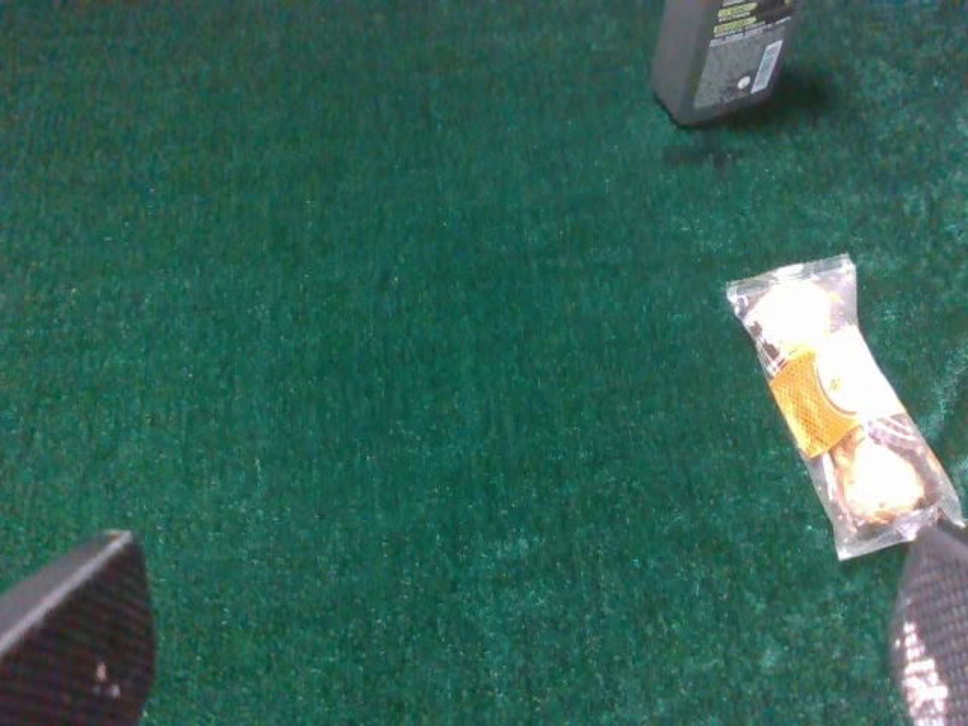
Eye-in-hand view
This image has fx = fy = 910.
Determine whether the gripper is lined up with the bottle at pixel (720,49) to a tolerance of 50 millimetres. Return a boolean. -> false
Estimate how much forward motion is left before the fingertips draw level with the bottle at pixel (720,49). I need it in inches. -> about 15.9 inches
